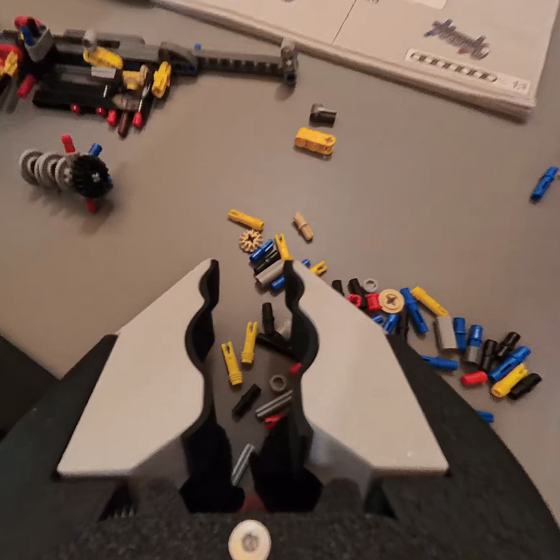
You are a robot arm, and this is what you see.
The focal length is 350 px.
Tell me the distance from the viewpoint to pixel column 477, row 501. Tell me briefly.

Roughly 5.8 centimetres from the viewpoint.

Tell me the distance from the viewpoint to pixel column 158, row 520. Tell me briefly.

Roughly 4.9 centimetres from the viewpoint.

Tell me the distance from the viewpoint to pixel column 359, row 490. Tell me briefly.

Roughly 5.8 centimetres from the viewpoint.

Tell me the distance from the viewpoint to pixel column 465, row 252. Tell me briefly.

Roughly 19.9 centimetres from the viewpoint.

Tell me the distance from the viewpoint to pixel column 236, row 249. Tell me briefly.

Roughly 19.1 centimetres from the viewpoint.

